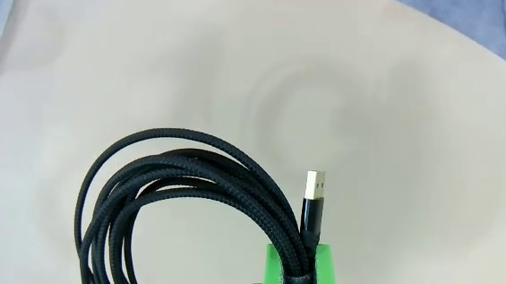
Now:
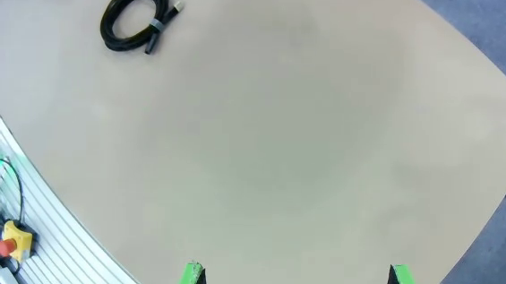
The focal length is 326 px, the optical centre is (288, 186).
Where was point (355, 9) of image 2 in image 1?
[343, 48]
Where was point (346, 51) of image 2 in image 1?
[351, 111]
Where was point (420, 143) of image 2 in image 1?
[462, 191]
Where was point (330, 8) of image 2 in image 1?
[313, 56]
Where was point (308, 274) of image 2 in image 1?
out of view
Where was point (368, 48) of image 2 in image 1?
[377, 98]
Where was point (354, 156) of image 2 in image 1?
[397, 234]
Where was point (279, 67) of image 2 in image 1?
[277, 160]
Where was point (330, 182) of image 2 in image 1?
[380, 271]
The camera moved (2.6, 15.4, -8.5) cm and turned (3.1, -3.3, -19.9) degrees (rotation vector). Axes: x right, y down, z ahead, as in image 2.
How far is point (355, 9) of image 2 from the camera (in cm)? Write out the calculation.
Match in image 1: (343, 48)
Lens distortion: too large to triangulate
Depth by eye ~ 40.9 cm
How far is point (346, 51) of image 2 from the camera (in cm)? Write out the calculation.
Match in image 1: (351, 111)
Lens distortion: too large to triangulate
Depth by eye ~ 41.4 cm
